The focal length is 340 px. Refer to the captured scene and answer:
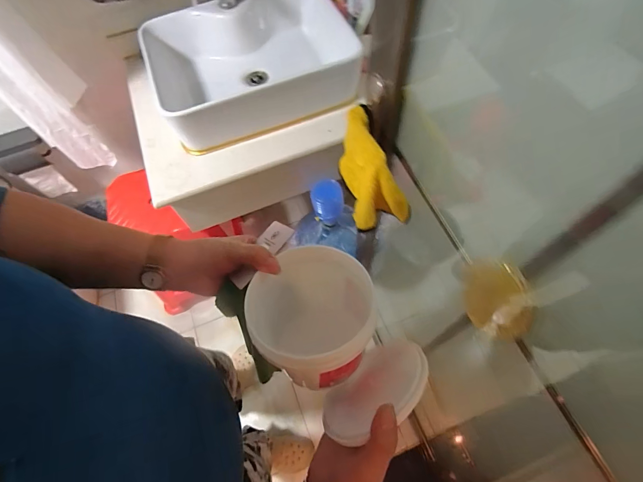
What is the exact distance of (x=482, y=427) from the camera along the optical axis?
3.686ft

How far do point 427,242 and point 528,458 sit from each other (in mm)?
698

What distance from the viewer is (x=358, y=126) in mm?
469

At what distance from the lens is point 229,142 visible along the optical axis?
2.565ft

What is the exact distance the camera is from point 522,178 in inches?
49.13

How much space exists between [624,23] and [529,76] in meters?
0.249

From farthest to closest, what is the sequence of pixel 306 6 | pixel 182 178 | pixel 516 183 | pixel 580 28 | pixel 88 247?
pixel 516 183 > pixel 580 28 > pixel 306 6 > pixel 182 178 > pixel 88 247

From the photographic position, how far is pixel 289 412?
1126mm

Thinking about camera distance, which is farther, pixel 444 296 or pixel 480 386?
pixel 444 296

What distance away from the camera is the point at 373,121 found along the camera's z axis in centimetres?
49.0

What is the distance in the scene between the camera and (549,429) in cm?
103.9

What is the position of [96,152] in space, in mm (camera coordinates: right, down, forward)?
(-628, -247, 954)

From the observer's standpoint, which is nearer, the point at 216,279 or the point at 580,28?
the point at 216,279

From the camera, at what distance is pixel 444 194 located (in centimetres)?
134.9

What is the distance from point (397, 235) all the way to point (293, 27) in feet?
2.227

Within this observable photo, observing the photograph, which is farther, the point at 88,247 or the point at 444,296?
the point at 444,296

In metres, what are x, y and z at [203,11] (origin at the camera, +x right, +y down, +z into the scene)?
(-0.278, -0.541, 0.806)

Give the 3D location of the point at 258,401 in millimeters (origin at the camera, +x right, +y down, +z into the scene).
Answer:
(-210, 538, 1143)

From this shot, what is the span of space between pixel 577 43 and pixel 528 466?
4.198 feet

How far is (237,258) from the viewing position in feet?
1.124

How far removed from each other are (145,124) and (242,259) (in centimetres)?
65.0

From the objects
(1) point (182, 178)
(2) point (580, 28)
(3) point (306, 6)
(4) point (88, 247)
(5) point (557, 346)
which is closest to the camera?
(4) point (88, 247)

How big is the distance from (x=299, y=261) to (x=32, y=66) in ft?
2.558
